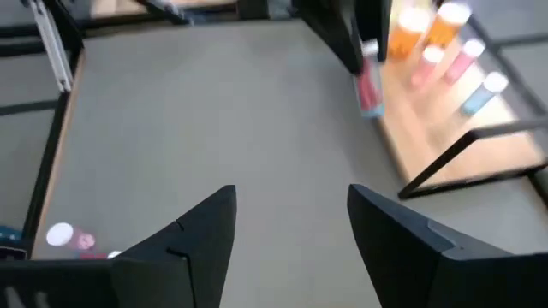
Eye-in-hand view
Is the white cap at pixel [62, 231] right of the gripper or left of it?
Left.
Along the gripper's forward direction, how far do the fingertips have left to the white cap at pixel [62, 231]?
0.181 m.
